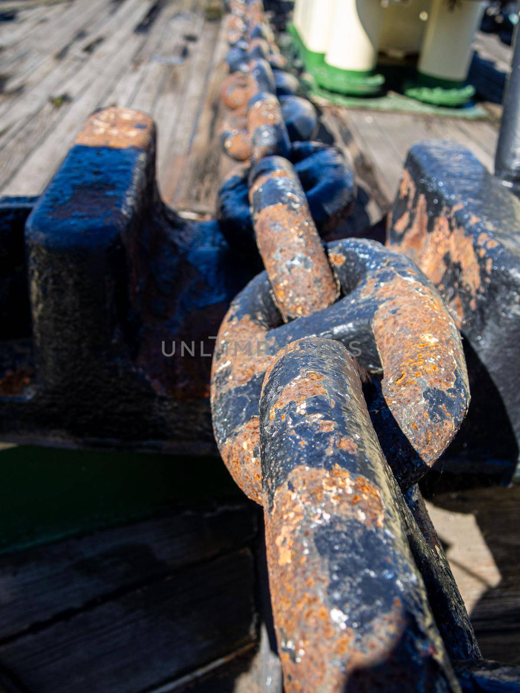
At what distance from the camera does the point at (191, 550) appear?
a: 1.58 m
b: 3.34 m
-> a
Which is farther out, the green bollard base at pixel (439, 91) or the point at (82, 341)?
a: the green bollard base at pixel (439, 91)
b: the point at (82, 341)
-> a
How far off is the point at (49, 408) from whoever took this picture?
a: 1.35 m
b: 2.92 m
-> a
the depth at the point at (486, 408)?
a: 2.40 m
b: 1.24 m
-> b
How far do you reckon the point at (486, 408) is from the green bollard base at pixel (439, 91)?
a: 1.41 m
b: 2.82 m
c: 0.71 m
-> a
